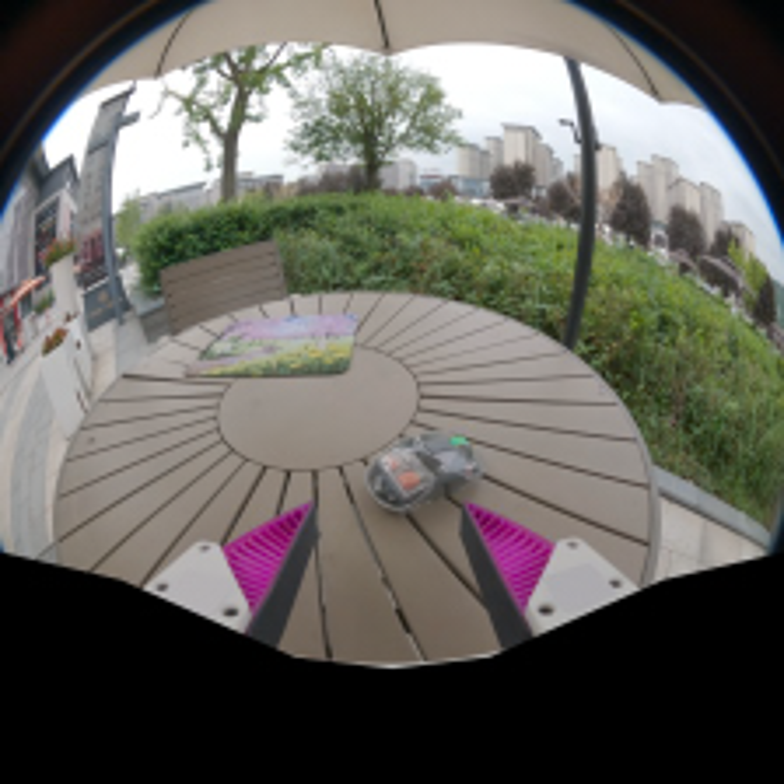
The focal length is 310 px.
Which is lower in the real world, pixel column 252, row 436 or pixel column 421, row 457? pixel column 252, row 436
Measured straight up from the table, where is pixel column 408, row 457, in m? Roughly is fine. about 0.02m
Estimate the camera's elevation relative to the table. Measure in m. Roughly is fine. about 0.21m
